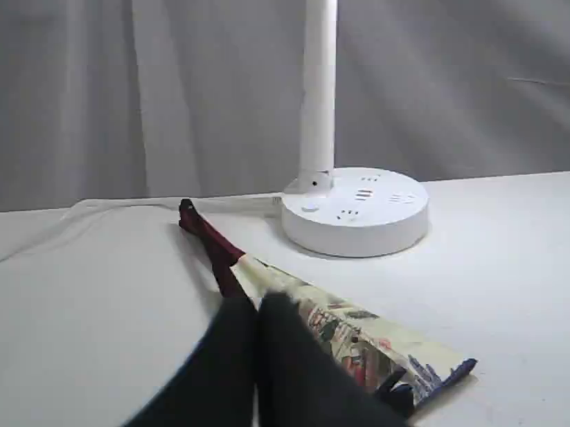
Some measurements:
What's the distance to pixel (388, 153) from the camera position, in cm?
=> about 150.9cm
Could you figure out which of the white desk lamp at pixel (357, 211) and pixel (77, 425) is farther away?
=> the white desk lamp at pixel (357, 211)
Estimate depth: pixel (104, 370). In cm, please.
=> about 44.7cm
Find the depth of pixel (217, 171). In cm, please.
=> about 145.5cm
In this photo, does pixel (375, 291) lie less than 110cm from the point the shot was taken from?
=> yes
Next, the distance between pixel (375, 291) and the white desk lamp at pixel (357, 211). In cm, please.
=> about 9.4cm
